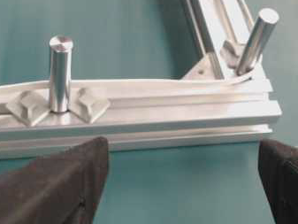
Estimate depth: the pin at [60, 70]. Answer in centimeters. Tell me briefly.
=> Estimated at 30.8 cm.
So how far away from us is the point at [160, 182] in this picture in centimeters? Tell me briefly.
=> Around 35.5 cm.
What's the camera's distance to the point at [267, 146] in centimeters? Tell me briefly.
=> It's roughly 15.3 cm from the lens.
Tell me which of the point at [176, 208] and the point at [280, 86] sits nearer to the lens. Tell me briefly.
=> The point at [176, 208] is the nearer one.
